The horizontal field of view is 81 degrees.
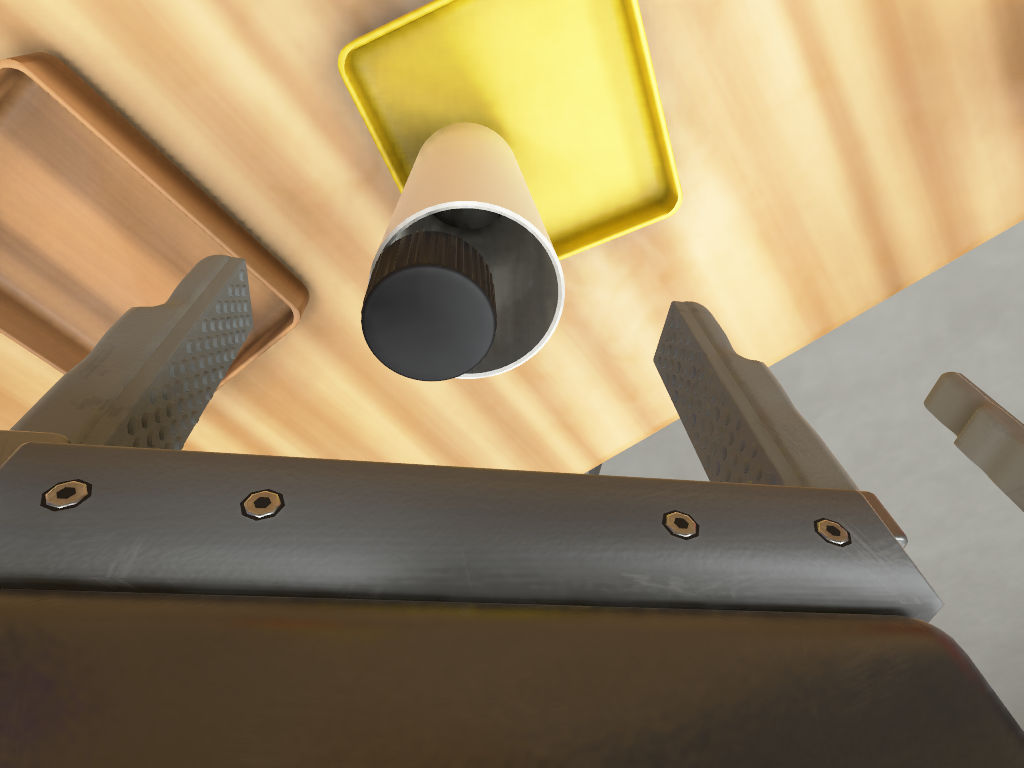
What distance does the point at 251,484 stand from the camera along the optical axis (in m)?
0.071

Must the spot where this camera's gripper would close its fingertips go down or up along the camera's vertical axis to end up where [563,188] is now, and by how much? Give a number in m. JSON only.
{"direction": "up", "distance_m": 0.084}

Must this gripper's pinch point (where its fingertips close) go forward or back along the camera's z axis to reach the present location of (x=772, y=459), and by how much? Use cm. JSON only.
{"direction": "back", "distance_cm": 5.1}

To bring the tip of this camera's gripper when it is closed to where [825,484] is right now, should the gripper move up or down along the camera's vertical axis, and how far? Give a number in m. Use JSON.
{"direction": "down", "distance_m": 0.037}

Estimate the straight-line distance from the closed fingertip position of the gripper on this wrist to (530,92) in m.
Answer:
0.178

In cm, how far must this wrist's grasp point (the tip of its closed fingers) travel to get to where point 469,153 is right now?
8.6

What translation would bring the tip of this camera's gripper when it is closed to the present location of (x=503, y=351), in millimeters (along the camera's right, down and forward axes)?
(10, 8, 44)

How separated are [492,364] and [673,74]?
0.190 m

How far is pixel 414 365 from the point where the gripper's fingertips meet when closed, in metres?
0.021

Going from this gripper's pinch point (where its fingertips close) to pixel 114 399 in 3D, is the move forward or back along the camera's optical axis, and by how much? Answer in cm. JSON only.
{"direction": "back", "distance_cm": 6.3}

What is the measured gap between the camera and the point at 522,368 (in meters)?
0.385

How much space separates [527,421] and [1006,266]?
1.297 metres

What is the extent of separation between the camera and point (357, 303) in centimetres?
35.1

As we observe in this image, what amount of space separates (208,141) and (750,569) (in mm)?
320

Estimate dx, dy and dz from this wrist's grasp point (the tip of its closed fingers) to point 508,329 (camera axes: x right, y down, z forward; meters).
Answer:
(0.011, 0.000, 0.053)

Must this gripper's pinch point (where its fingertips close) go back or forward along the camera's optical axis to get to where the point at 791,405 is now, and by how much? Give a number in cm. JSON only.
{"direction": "back", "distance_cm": 3.5}

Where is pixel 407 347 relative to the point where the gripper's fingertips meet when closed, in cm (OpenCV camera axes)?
(-1.6, 0.9, 0.2)

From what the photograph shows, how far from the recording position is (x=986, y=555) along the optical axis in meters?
1.755

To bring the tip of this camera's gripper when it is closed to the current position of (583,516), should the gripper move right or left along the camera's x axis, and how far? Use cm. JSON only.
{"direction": "right", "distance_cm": 2.2}

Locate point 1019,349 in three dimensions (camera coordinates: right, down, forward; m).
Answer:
(1.129, -0.077, 1.330)
